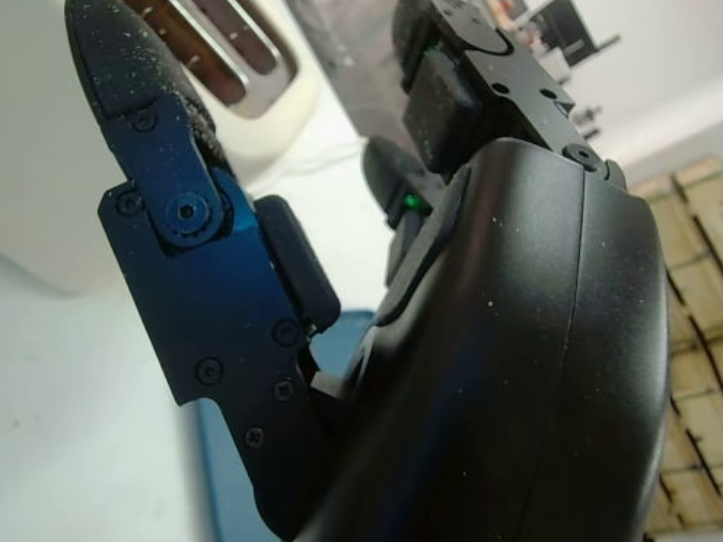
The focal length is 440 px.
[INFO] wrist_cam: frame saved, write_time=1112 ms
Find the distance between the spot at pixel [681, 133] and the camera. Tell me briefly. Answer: About 2.41 meters.
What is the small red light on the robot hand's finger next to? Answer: The small light on the finger is green, not red, and it is next to a dark finger pad.
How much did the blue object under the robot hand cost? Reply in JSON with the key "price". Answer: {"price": "can't tell from the photo"}
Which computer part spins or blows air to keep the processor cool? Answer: The fan
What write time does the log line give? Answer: 1112 ms
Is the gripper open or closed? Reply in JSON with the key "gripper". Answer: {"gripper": "open"}
